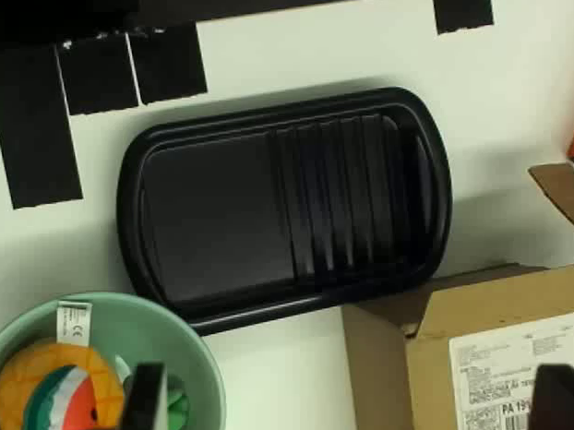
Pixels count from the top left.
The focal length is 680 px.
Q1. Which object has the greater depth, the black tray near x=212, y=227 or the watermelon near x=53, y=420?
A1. the black tray

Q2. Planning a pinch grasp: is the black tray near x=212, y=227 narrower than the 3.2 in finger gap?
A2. no

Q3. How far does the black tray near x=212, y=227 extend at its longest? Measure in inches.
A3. 10.1 in

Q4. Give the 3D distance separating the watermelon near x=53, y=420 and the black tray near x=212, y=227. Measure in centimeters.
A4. 19.5 cm

